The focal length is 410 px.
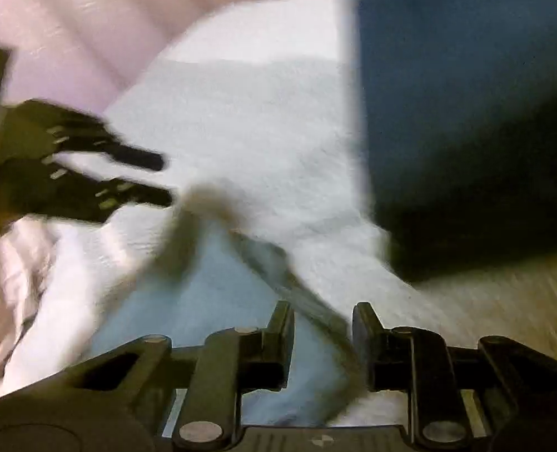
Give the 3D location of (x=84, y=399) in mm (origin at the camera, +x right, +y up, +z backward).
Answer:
(-34, -30, -62)

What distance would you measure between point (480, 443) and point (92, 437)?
0.195 ft

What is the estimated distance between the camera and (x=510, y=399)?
0.059m

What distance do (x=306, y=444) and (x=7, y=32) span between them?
176.5 cm

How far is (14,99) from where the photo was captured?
4.354 ft

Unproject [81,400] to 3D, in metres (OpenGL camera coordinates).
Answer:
(-0.035, -0.030, -0.062)

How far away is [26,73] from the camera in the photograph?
132.4 cm

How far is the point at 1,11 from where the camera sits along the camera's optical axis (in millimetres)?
1189

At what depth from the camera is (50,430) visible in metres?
0.053

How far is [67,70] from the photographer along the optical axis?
140.7 cm

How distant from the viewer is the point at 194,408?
2.57 inches

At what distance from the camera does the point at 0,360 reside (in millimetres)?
545

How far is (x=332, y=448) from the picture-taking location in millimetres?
54

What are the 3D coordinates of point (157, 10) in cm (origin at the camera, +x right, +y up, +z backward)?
(-51.4, 87.3, -149.1)
